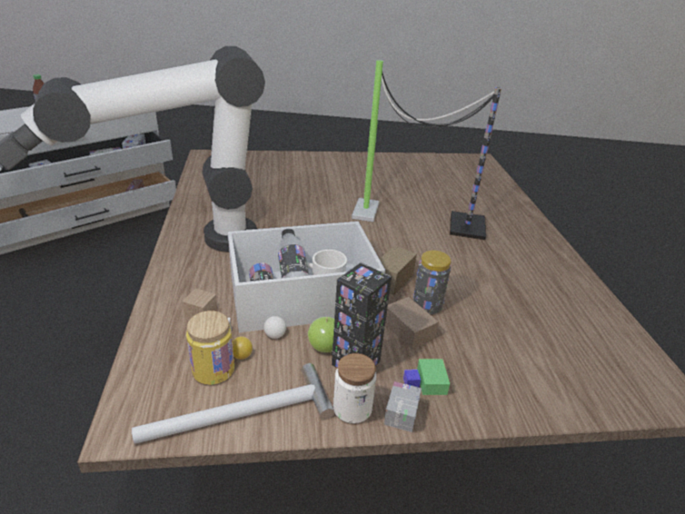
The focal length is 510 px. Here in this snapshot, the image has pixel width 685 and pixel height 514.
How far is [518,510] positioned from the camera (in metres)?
1.412

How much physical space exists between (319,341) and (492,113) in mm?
727

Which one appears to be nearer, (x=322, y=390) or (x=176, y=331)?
(x=322, y=390)

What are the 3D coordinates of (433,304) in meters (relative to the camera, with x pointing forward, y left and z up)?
(1.098, -0.197, -0.103)

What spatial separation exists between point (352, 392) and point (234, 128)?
647 mm

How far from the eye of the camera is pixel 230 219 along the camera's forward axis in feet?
4.118

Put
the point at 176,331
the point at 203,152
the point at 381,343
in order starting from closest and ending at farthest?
the point at 381,343 < the point at 176,331 < the point at 203,152

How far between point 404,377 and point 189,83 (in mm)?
738

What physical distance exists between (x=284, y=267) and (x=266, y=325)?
12.2 centimetres

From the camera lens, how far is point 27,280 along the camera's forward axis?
2.138m

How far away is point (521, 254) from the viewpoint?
53.08 inches

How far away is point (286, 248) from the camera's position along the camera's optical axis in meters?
1.065

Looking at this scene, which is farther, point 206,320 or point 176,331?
point 176,331

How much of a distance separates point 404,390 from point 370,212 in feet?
2.228

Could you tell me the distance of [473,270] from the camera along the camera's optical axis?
4.183ft

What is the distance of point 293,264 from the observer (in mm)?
1035

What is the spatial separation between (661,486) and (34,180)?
248.4cm

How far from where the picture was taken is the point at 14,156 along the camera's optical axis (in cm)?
102.3

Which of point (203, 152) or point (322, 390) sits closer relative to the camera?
point (322, 390)

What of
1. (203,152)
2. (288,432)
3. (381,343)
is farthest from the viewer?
(203,152)

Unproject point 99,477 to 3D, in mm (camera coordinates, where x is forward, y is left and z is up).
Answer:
(1427, 678, -615)

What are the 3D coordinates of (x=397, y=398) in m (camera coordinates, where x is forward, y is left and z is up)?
(0.867, -0.094, -0.240)

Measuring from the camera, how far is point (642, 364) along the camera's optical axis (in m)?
1.027
